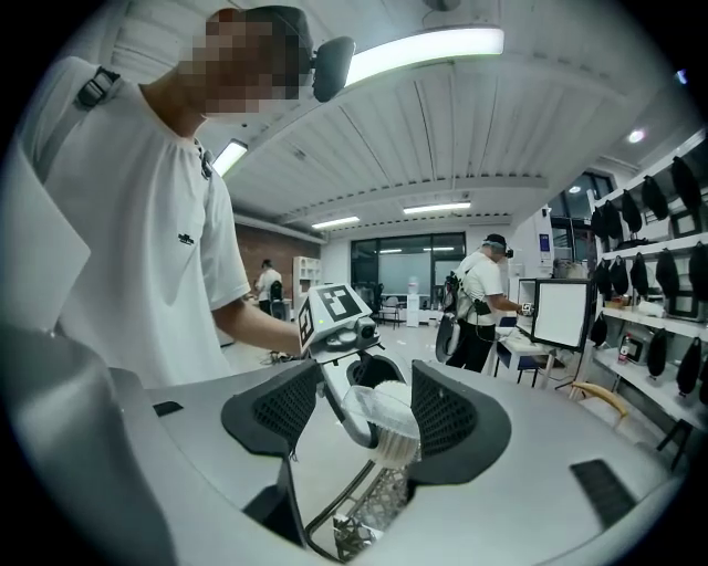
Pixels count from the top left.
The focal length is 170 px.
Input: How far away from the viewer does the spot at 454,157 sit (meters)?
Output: Approximately 1.81 m
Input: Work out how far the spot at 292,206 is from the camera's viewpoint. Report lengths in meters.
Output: Approximately 3.52 m
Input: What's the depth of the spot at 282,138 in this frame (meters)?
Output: Approximately 1.54 m
